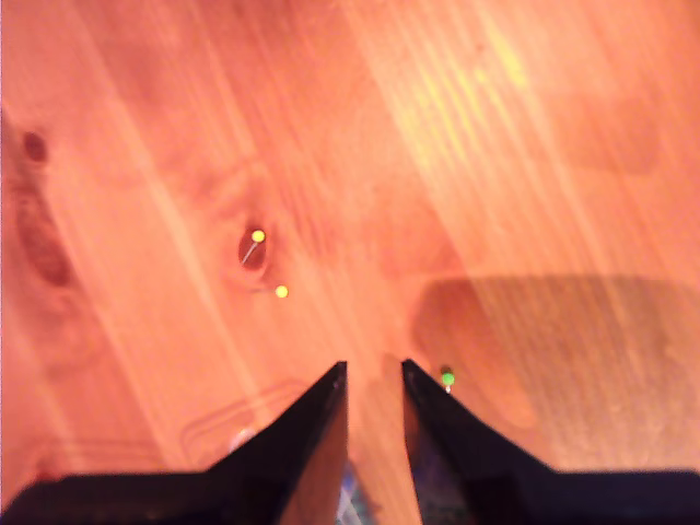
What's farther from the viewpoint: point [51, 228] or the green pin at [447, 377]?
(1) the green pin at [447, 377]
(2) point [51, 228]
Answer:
2
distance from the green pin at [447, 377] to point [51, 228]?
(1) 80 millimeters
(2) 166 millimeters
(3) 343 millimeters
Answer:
2
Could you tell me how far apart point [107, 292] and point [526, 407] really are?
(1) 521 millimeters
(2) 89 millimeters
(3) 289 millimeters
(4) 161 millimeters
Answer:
4
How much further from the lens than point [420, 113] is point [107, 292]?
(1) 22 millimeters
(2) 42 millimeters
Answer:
2
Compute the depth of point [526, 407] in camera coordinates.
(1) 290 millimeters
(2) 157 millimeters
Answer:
2
